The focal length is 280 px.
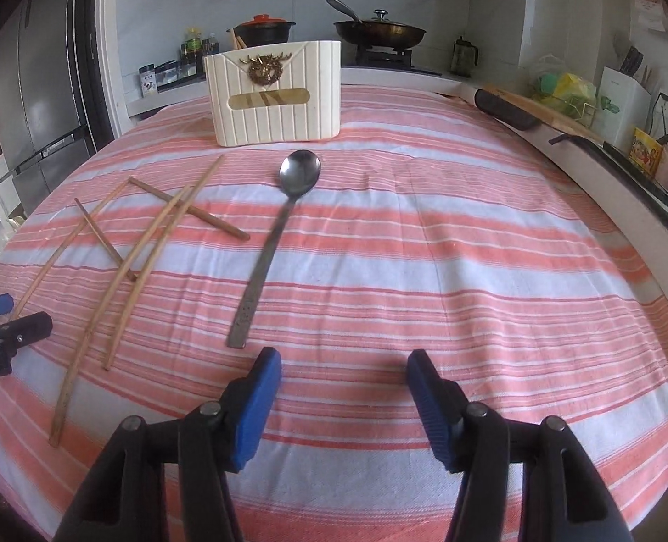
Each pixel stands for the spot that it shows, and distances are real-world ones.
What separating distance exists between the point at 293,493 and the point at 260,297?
0.329ft

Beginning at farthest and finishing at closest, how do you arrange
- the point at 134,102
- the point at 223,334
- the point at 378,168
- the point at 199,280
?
the point at 134,102, the point at 378,168, the point at 199,280, the point at 223,334

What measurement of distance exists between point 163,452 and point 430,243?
0.605ft

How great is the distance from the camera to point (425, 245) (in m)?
0.182

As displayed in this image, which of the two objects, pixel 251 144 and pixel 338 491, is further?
pixel 251 144

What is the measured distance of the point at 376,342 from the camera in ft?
0.429

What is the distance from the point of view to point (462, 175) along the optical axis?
26.0 cm

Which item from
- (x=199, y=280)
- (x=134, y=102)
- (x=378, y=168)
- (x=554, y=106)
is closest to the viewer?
(x=199, y=280)

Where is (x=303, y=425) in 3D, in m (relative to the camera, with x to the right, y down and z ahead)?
(-0.013, 0.062, 0.102)

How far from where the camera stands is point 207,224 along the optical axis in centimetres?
19.7

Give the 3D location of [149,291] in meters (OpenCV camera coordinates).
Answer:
(-0.116, 0.012, 0.150)

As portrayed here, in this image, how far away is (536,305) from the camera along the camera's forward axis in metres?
0.145

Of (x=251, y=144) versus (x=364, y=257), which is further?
(x=251, y=144)

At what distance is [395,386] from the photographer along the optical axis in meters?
0.115

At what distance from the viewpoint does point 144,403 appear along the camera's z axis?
102 mm

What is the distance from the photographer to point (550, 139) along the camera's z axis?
308 mm

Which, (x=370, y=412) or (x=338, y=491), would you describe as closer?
(x=338, y=491)

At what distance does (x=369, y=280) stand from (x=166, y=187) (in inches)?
9.15

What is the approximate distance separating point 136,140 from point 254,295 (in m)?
0.514

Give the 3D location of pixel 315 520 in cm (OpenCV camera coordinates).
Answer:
(-0.8, 9.0, 7.2)

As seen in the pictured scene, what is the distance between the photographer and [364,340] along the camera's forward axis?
13.2cm

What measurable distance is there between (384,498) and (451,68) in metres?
1.388

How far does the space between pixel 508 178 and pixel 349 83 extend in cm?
57.1
